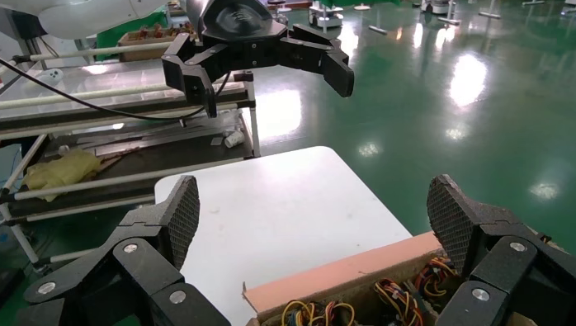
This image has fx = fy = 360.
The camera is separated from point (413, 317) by 37.6cm.
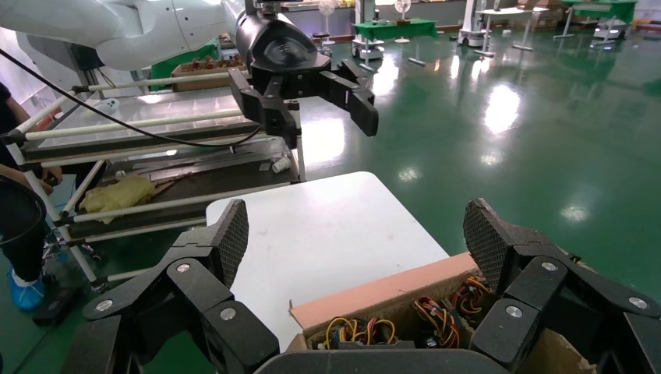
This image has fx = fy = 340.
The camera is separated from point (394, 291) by 43.1cm.
